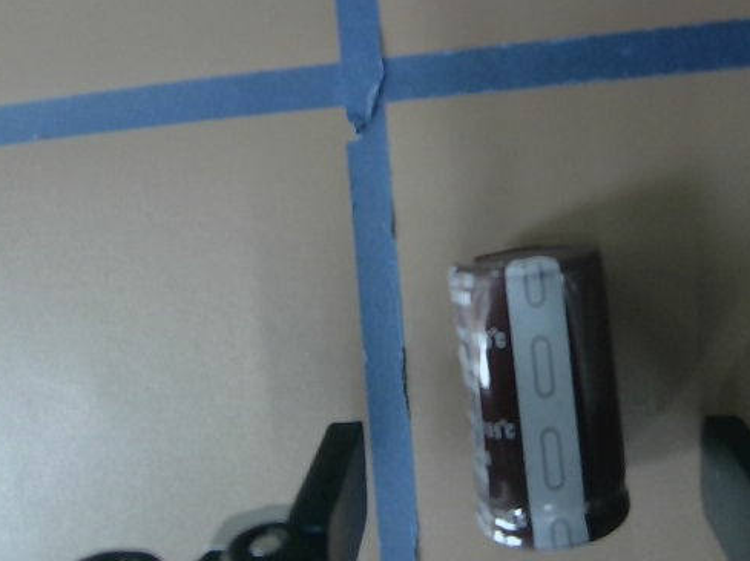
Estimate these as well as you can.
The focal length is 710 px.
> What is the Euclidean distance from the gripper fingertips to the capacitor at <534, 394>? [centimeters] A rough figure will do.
About 4 centimeters from the capacitor at <534, 394>.
